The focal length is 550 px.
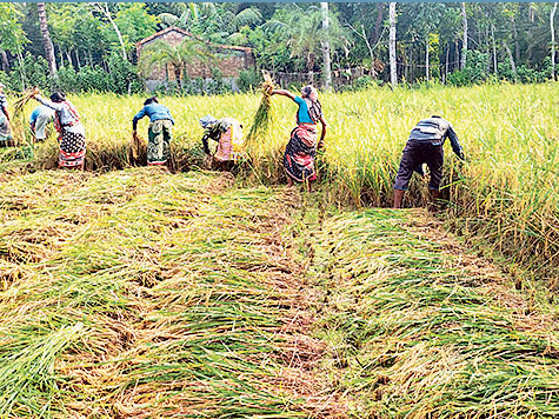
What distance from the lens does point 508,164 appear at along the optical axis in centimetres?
393

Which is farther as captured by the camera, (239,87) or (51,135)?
(239,87)

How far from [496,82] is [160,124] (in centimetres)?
761

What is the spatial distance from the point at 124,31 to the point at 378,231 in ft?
36.9

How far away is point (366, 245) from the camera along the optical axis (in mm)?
3599

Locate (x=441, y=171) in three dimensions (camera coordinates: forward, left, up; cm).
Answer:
(432, -128, 30)

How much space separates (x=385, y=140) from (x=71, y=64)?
997 centimetres

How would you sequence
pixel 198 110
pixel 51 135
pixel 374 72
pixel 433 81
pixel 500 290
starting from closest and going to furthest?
pixel 500 290, pixel 51 135, pixel 198 110, pixel 433 81, pixel 374 72

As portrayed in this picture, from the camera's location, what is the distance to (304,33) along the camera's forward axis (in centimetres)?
1479

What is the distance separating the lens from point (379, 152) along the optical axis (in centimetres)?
472

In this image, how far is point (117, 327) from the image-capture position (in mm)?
2741

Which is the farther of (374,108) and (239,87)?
(239,87)

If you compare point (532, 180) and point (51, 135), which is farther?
point (51, 135)

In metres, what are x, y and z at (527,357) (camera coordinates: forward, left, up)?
(2.30, -1.04, -0.62)

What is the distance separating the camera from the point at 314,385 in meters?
2.25

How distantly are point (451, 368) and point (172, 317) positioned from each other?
1352mm

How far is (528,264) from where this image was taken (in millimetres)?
3348

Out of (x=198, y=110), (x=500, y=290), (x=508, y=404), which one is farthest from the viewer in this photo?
(x=198, y=110)

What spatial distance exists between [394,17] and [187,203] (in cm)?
1096

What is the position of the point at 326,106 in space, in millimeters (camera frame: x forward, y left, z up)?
(8442, -725, 1586)

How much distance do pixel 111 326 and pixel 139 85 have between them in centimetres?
1039

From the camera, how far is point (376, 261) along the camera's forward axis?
131 inches

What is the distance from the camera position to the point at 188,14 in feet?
51.5
